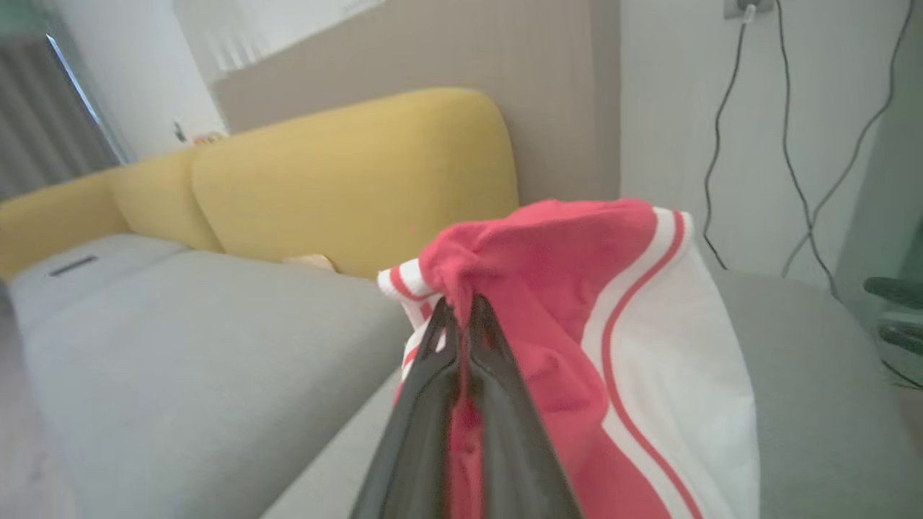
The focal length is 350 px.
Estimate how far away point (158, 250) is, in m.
1.325
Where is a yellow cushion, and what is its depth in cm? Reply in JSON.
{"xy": [341, 184], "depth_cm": 75.4}
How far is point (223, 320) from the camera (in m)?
0.688
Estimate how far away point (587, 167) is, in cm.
76.0
